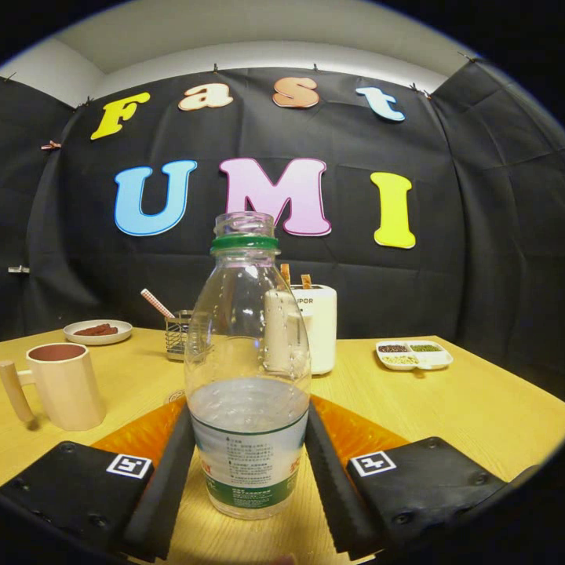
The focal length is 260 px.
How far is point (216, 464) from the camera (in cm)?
10.1
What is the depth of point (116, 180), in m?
0.821
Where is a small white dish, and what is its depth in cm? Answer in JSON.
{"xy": [89, 340], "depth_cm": 54.0}
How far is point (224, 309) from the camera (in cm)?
10.6
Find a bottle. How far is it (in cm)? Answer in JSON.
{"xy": [246, 344], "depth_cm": 10.3}
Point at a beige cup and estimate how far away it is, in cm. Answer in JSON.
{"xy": [60, 375], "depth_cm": 19.4}
